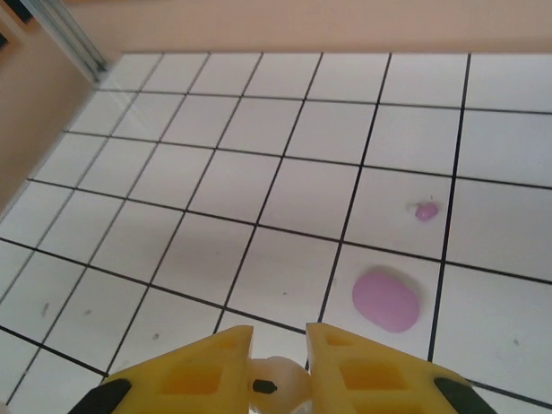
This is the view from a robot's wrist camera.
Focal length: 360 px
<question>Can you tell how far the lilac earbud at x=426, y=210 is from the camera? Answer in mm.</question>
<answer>357 mm</answer>
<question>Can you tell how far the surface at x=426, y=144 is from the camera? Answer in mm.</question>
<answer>410 mm</answer>
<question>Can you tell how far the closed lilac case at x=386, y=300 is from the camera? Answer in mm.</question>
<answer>323 mm</answer>
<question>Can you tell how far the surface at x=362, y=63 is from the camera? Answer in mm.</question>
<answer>505 mm</answer>
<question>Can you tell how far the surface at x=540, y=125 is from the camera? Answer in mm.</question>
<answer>386 mm</answer>
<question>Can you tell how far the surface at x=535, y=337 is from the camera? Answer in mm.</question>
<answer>289 mm</answer>
